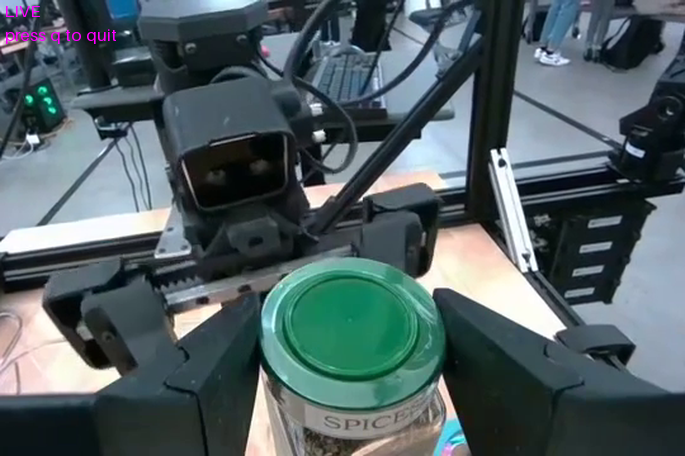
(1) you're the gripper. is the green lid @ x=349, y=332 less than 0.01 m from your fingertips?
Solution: No.
